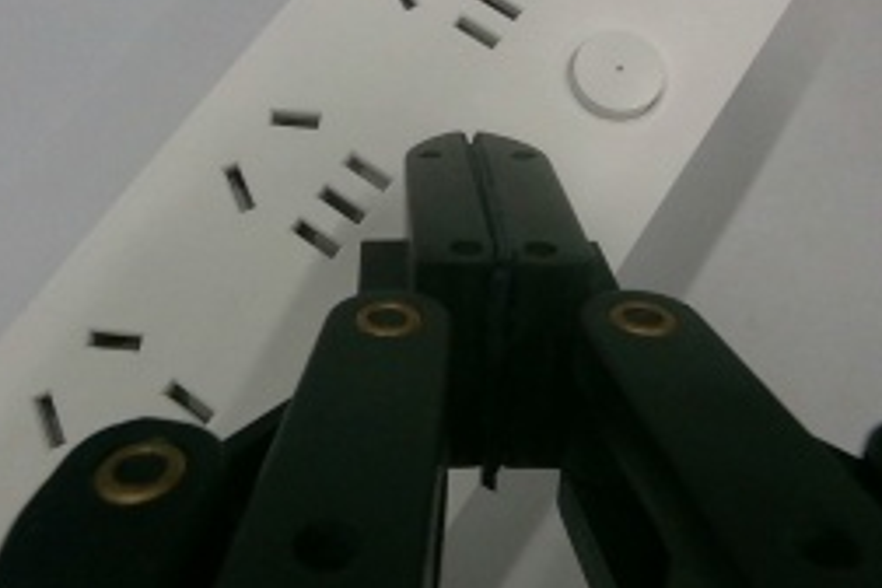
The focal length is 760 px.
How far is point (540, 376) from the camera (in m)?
0.082
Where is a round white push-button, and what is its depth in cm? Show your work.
Position in the image: (617, 75)
Endpoints: (572, 75), (663, 75)
Apparent span = 663 - 572 = 91 px
Actual span ≈ 1.4 cm
Distance from the camera = focal length · actual span / apparent span = 760 · 1.4 / 91 = 11.7 cm
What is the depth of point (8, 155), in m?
0.151
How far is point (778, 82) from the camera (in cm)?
15.4
